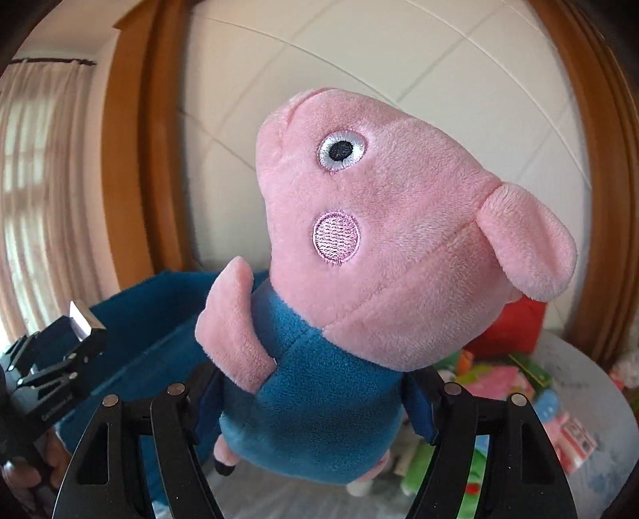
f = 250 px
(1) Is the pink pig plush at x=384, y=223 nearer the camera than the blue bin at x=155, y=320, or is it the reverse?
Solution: the pink pig plush
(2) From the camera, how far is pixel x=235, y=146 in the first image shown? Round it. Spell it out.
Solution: seventy centimetres
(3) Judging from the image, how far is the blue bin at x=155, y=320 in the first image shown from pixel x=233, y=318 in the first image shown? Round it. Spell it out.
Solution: seventy-one centimetres
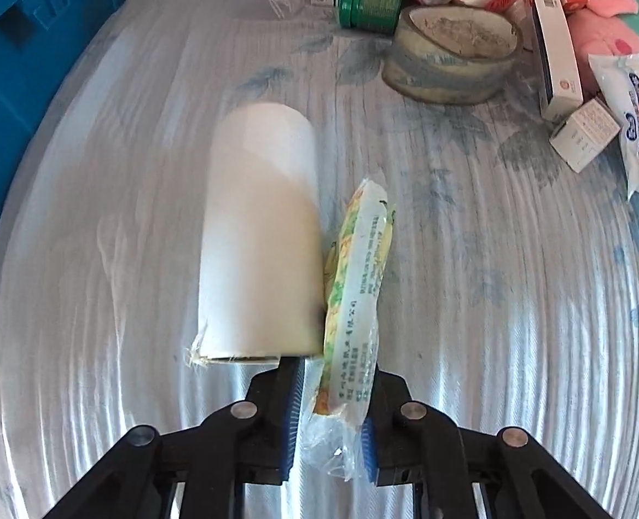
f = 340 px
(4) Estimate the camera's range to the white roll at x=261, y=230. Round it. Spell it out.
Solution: eleven centimetres
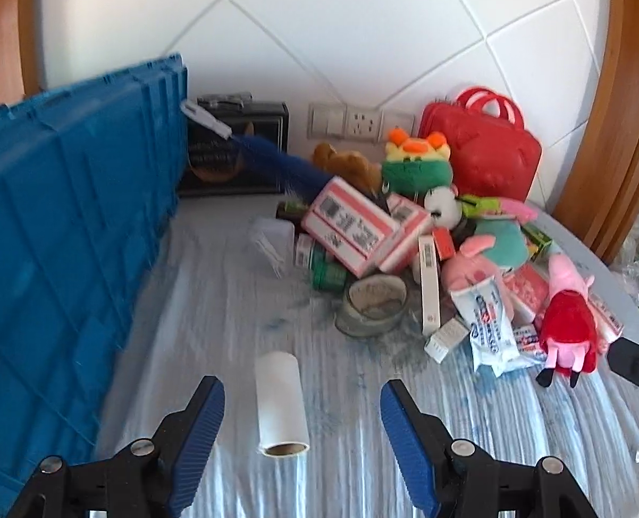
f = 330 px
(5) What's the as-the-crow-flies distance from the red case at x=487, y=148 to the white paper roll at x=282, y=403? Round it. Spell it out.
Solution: sixty-four centimetres
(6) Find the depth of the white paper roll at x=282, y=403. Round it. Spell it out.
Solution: twenty-nine centimetres
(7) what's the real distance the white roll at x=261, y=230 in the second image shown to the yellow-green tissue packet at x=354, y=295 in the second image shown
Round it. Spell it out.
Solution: four centimetres
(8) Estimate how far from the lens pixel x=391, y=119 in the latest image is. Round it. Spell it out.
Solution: seventy-two centimetres
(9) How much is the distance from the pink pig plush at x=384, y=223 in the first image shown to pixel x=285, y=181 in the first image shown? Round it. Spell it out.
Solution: four centimetres
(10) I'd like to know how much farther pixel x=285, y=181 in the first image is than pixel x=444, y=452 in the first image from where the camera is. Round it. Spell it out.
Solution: four centimetres
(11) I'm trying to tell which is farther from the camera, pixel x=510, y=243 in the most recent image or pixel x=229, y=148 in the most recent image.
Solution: pixel x=229, y=148 in the most recent image
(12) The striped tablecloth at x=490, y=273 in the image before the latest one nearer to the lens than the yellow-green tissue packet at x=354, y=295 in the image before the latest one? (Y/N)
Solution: N
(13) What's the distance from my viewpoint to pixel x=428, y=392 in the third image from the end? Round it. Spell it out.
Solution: seven centimetres
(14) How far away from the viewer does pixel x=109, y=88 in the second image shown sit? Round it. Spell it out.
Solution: twenty centimetres
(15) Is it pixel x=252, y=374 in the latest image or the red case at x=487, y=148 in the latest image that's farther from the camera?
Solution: the red case at x=487, y=148 in the latest image
